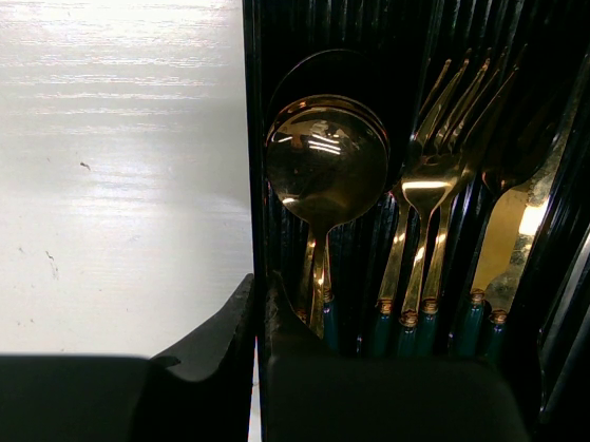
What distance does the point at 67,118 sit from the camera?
145 millimetres

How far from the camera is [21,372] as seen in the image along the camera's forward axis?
3.2 centimetres

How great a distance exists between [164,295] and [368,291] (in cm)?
9.3

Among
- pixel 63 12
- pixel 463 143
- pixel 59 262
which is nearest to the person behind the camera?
pixel 63 12

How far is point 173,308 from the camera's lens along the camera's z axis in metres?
0.193

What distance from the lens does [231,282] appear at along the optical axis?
0.187m

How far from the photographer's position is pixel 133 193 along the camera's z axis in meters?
0.162

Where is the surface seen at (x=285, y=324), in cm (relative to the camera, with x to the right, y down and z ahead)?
(-0.2, 2.4, 9.6)

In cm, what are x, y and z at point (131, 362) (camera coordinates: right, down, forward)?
(-1.3, 1.1, 3.3)

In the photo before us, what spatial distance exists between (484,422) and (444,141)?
0.433 ft

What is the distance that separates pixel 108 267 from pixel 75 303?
29 millimetres

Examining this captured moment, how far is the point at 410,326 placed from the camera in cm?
18.8

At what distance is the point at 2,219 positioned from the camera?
163 mm

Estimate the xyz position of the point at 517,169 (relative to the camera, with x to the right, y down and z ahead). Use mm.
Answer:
(82, -19, 156)

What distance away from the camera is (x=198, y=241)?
175 mm

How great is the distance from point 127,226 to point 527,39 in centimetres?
15.9

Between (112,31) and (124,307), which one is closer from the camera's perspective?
(112,31)

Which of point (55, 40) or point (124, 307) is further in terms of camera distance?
point (124, 307)

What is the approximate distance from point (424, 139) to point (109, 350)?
0.585ft

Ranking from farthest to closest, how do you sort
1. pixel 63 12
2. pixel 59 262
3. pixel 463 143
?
1. pixel 59 262
2. pixel 463 143
3. pixel 63 12

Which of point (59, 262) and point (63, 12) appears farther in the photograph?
point (59, 262)

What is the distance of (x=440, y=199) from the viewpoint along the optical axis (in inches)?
6.27
